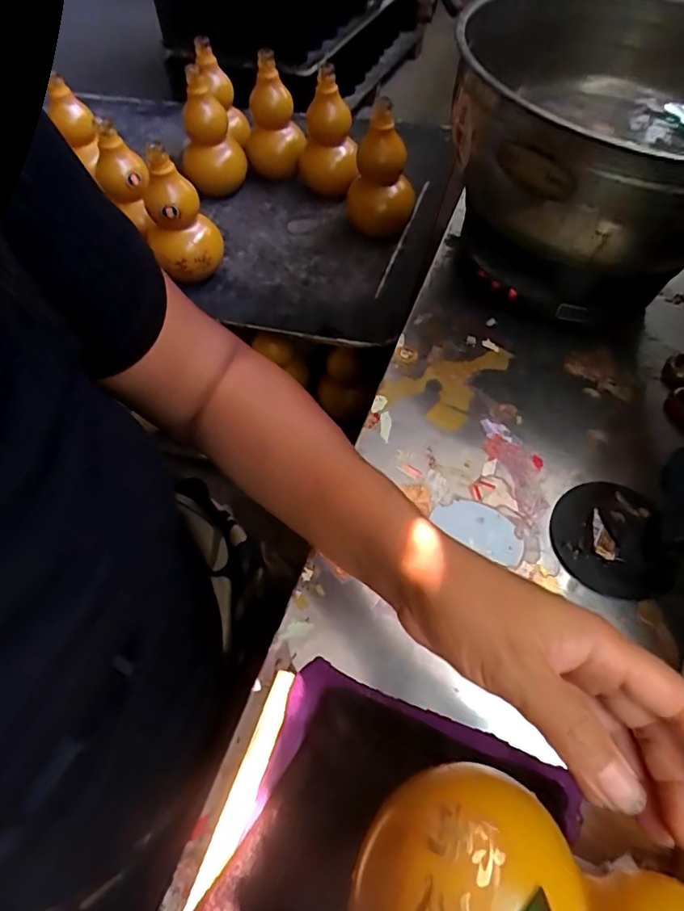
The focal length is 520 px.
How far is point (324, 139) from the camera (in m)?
0.715
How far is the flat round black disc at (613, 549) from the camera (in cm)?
38.9
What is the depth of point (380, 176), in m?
0.694
